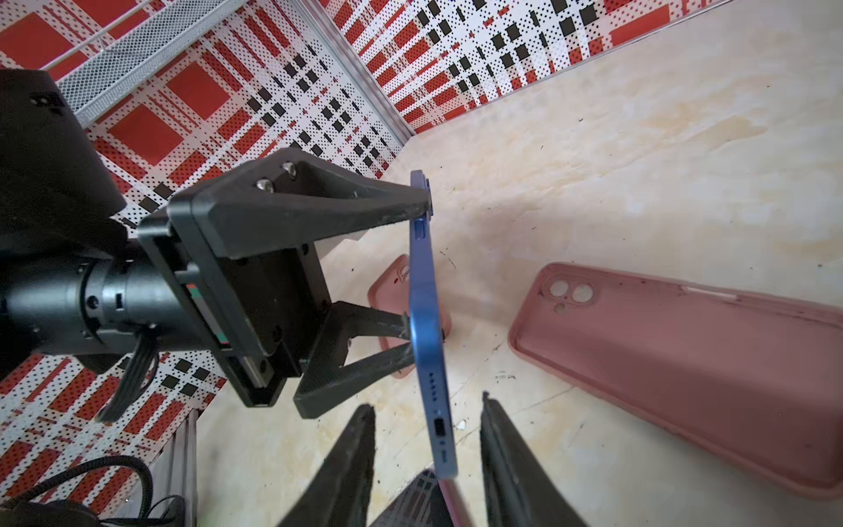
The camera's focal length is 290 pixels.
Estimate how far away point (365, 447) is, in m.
0.080
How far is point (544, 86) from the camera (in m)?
0.446
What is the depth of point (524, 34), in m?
0.488
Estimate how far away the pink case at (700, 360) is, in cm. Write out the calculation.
Actual size ≈ 7.9 cm
Opposite edges: (667, 429), (735, 290)
Size in the image = √((735 - 667)² + (429 - 290)²) = 155 px
Distance from the camera = focal length · actual size / size in the image = 290 · 7.9 / 155 = 14.8 cm
